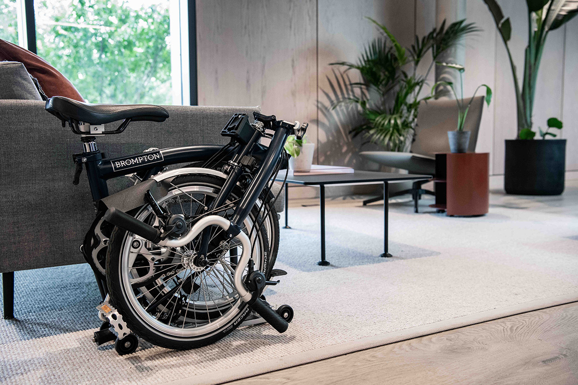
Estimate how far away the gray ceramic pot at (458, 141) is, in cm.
365.8
